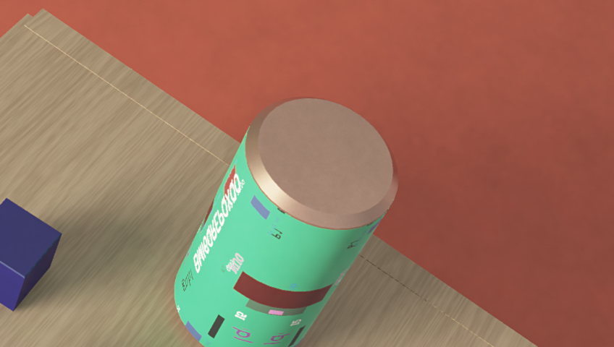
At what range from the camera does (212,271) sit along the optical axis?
62.7 cm

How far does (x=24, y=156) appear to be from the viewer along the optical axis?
27.30 inches

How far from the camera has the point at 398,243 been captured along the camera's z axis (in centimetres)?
107.1

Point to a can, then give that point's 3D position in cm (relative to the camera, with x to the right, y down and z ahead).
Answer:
(284, 225), at (-0.9, 2.1, 57.9)

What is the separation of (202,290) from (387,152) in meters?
0.11

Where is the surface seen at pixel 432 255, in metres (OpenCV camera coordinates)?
(0.092, 0.061, 1.075)

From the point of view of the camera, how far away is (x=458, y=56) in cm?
120.8

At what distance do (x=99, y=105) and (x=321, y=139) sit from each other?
0.17 metres

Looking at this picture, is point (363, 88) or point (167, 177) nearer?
point (167, 177)

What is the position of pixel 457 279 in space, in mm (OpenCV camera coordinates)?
(110, 78, 1070)

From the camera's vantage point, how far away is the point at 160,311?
2.192 ft

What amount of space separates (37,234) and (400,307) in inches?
7.28

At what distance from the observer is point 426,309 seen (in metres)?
0.72

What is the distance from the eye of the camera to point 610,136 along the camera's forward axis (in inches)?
47.66

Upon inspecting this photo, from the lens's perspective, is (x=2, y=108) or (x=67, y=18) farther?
(x=67, y=18)

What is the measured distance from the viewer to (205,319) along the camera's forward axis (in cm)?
64.6

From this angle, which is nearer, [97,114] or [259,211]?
[259,211]

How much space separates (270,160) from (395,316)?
0.526 ft
